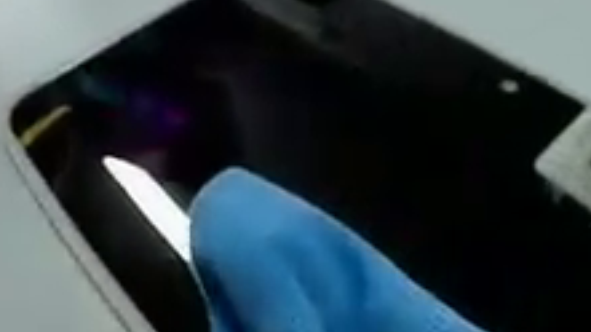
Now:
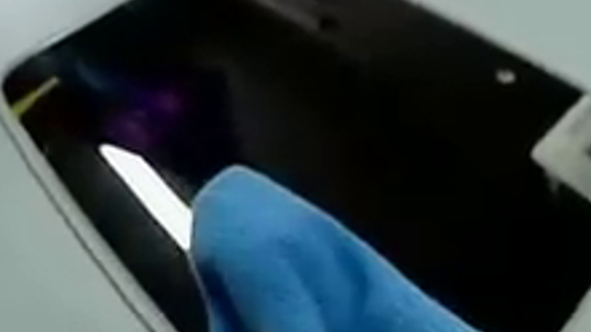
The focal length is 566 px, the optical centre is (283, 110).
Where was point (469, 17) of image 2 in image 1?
[487, 45]
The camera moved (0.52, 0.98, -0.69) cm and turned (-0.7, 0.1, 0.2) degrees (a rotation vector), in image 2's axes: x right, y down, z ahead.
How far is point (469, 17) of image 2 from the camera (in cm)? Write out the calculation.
In image 1: (487, 45)
Lens distortion: too large to triangulate
Estimated depth ≈ 23.6 cm
